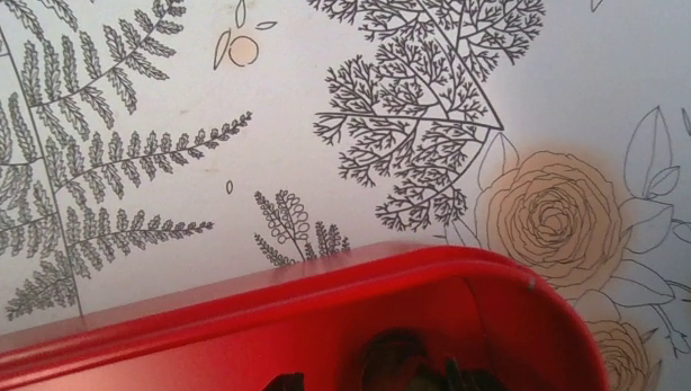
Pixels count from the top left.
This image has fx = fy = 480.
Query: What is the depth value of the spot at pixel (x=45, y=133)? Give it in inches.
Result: 4.6
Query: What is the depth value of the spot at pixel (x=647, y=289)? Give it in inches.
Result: 4.9
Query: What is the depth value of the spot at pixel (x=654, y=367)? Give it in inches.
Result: 4.8
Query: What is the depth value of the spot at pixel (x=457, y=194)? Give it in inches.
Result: 4.8
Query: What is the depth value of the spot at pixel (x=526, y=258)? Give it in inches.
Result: 4.8
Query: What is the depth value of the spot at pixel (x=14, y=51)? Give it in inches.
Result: 4.7
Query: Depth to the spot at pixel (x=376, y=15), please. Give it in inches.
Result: 4.9
